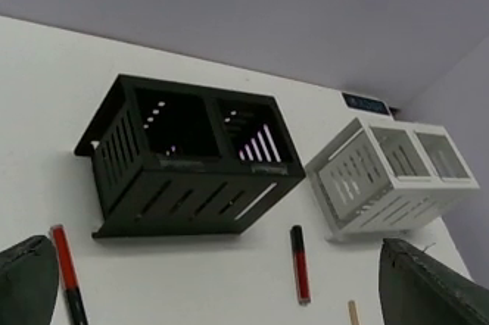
(1) Would a person facing the camera need to reach to their right to get the white slotted box at 389,175?
Solution: No.
(2) If you stood in front of the camera looking at it, would the white slotted box at 389,175 be on your right?
Solution: No.
